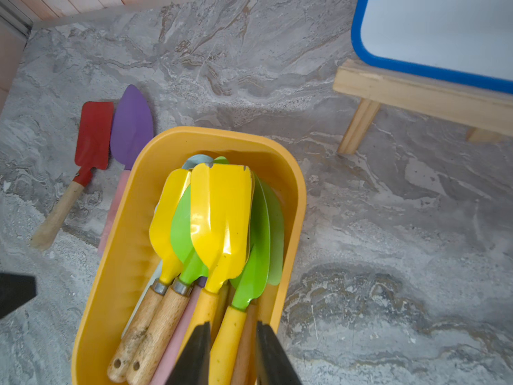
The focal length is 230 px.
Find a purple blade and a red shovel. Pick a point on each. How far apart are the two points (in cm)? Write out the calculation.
Purple blade: pixel (131, 134), depth: about 31.1 cm
Red shovel: pixel (92, 151), depth: about 33.3 cm
Difference across the image: about 6.8 cm
Depth difference = 33.3 - 31.1 = 2.2 cm
Straight-line distance = sqrt(difference across the image^2 + depth difference^2) = sqrt(6.8^2 + 2.2^2) = 7.1 cm
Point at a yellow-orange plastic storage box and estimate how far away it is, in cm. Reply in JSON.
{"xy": [129, 261], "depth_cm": 23.6}
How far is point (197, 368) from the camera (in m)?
0.07
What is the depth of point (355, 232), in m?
0.21
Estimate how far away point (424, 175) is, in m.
0.20
